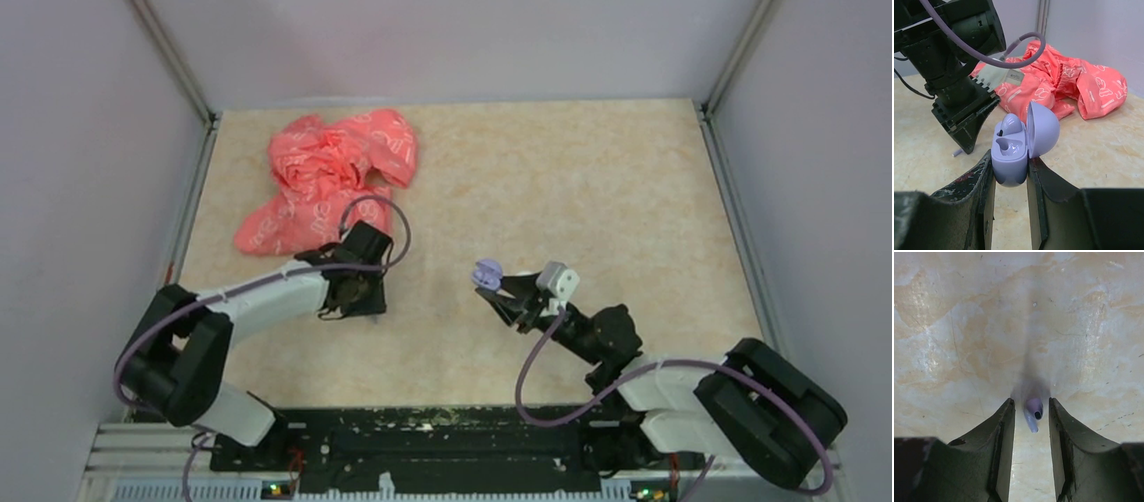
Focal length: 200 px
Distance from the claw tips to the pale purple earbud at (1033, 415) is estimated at 9 millimetres.
